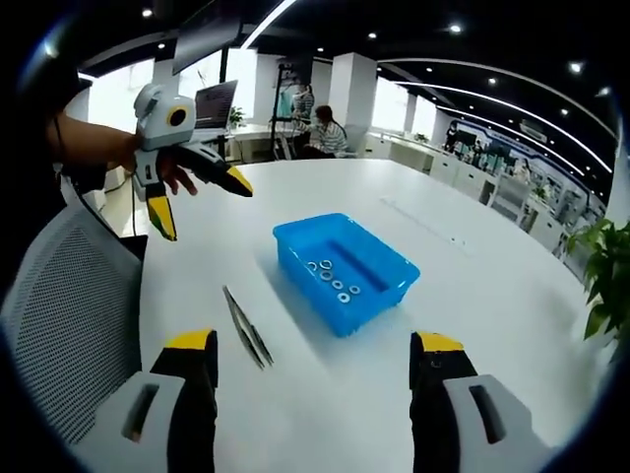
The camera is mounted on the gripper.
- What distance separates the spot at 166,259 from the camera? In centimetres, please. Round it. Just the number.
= 27
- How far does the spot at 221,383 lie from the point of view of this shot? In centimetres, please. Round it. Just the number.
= 15
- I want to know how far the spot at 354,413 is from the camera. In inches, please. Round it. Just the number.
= 5
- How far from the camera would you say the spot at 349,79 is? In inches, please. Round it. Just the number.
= 126
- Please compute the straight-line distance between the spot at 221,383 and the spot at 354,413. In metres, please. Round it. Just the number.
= 0.12
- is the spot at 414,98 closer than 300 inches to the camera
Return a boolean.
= true
